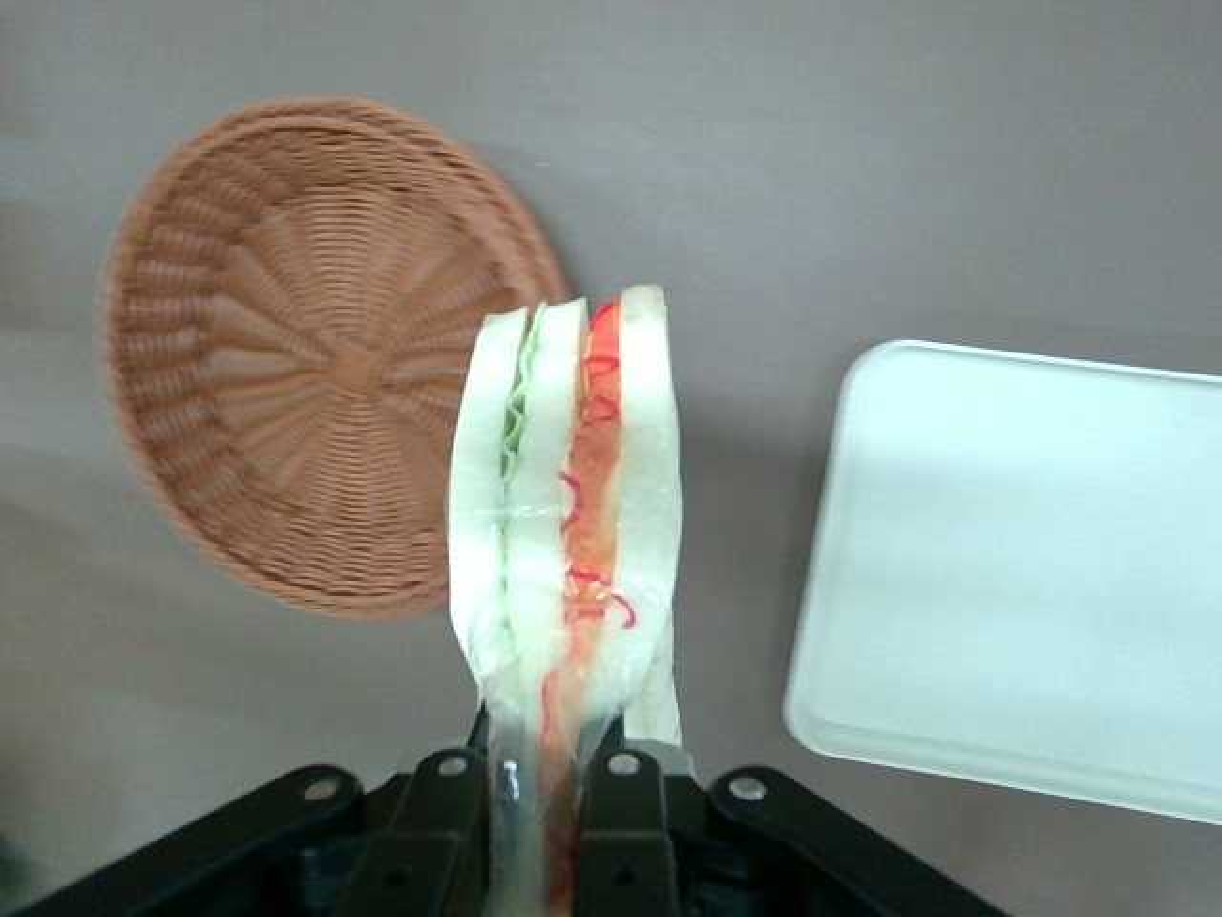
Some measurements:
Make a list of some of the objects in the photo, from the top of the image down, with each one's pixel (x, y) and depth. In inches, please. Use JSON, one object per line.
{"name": "brown wicker basket", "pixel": [300, 295], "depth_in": 17.9}
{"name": "white plastic tray", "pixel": [1014, 579], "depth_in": 17.3}

